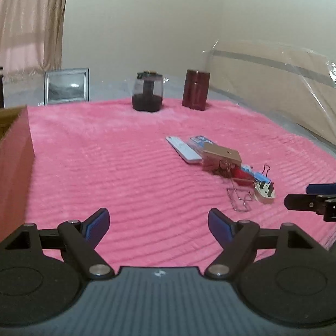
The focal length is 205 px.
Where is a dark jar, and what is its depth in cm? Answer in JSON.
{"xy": [147, 91], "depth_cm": 77.5}
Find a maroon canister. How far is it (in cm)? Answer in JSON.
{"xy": [196, 90], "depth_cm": 86.1}
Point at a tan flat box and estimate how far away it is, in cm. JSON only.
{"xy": [222, 154], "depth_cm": 42.6}
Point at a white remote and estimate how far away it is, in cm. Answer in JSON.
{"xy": [182, 149], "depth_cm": 49.2}
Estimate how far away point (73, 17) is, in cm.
105.6
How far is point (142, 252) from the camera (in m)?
0.250
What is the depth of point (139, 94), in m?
0.778
